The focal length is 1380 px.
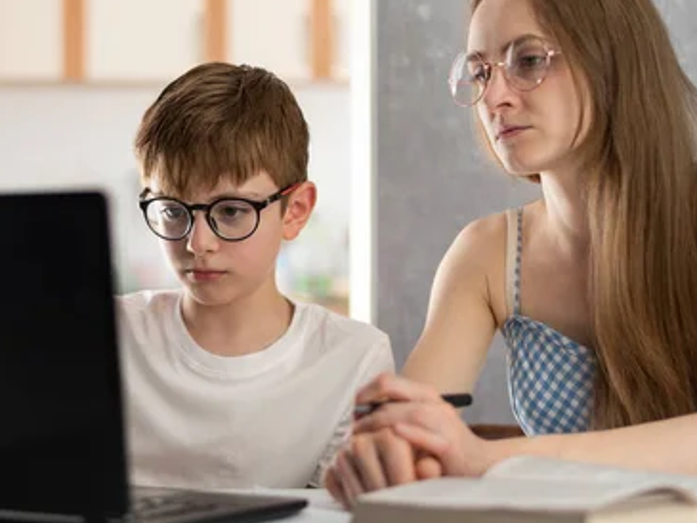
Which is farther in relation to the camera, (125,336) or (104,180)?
(104,180)

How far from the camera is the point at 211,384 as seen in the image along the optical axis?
169 cm

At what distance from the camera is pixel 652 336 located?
1.64 metres

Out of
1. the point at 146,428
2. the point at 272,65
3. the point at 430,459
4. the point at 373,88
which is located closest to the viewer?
the point at 430,459

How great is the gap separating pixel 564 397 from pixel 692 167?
33 centimetres

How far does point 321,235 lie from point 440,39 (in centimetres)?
208

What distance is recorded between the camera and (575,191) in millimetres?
1770

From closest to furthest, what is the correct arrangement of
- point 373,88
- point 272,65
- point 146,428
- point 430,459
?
point 430,459 → point 146,428 → point 373,88 → point 272,65

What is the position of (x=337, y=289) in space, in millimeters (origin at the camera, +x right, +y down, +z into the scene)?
(-39, 94, 4723)

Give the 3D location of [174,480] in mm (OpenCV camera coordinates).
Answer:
(-211, 265, 1678)

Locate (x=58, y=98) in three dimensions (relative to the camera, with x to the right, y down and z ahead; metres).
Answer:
(-1.02, -0.57, 4.78)

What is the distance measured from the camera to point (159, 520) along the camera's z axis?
39.7 inches

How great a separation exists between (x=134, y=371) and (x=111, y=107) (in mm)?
3176

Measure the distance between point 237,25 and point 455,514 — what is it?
369cm

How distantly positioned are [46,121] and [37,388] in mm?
4001

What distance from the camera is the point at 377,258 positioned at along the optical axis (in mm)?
2758

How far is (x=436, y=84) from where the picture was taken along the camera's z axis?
2.76 m

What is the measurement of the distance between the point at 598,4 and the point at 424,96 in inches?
42.7

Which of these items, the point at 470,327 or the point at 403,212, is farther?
the point at 403,212

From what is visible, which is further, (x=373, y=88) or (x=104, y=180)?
(x=104, y=180)

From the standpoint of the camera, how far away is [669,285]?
1649mm

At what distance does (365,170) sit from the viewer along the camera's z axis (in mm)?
2821

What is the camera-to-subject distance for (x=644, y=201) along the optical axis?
1.66 meters
